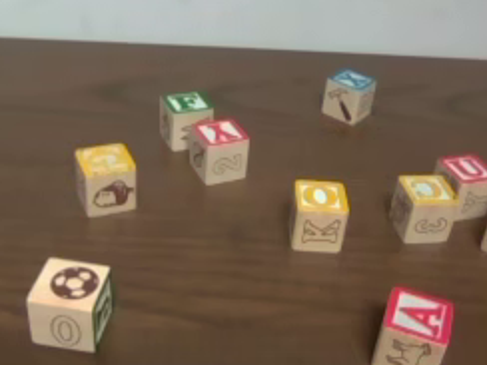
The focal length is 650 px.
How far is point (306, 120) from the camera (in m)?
0.51
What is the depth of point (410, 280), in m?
0.37
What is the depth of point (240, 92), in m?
0.54
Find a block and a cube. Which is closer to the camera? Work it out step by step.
Block: pixel (70, 296), depth ≈ 28.8 cm
Cube: pixel (106, 166), depth ≈ 37.4 cm
Comparison: 28.8 < 37.4
Closer: block
